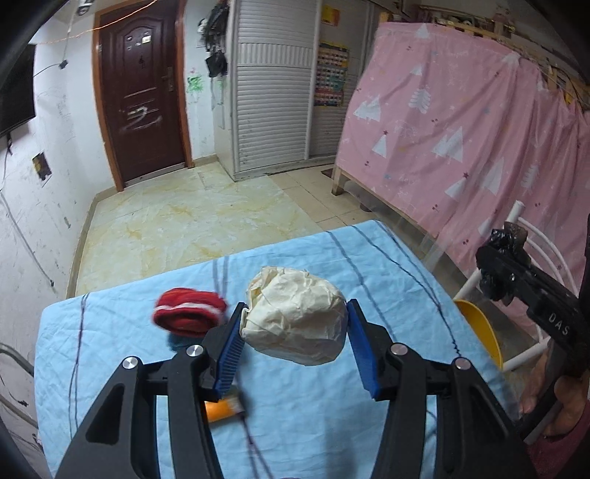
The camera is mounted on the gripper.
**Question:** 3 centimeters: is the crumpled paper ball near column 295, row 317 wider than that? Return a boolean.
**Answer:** True

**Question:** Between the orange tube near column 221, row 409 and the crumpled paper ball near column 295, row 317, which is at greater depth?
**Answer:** The orange tube, I'd say.

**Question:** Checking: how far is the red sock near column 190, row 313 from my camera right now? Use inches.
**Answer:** Depth: 6.5 inches.

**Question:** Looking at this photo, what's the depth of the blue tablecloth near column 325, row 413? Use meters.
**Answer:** Somewhere near 0.161 meters.

